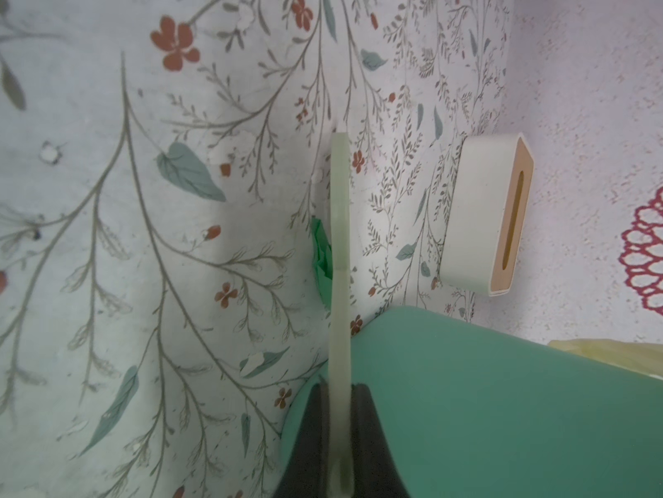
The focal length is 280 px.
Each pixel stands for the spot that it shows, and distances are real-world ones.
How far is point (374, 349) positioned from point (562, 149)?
17.07 inches

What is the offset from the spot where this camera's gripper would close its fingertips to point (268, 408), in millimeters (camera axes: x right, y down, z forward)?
(-44, 50, 93)

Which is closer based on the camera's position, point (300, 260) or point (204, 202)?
point (204, 202)

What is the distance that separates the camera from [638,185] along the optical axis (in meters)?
0.359

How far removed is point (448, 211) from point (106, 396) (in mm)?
342

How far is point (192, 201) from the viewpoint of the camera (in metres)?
0.134

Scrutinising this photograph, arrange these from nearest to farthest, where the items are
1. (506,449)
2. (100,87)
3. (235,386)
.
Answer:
(100,87) → (506,449) → (235,386)

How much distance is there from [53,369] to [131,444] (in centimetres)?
5.0

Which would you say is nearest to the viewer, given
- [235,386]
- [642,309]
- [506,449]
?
[506,449]

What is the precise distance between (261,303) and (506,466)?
0.145 m

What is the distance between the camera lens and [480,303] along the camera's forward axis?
20.43 inches

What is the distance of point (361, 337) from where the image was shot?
0.760 ft

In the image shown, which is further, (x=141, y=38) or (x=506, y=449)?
(x=506, y=449)

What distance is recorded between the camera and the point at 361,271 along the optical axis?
0.236 metres

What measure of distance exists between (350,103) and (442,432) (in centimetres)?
19.9

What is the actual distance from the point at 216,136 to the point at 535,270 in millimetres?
516

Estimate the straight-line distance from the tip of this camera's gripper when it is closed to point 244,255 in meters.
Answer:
0.092

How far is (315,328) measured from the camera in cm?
20.8

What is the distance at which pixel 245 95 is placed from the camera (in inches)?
5.63

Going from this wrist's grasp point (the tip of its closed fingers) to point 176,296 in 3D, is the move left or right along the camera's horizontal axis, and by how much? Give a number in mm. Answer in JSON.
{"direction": "left", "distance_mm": 76}

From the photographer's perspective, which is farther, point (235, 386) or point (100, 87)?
point (235, 386)

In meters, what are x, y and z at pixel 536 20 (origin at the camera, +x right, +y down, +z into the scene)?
(0.319, -0.332, 0.413)

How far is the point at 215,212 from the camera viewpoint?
14.2cm

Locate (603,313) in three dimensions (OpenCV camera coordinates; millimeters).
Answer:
(405, 89, 400)

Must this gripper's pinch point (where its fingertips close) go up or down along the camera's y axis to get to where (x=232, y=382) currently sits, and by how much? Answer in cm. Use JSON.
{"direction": "down", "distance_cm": 2.4}

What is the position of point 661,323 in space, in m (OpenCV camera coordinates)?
(0.445, 0.094, 0.360)

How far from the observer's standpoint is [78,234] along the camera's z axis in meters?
0.108
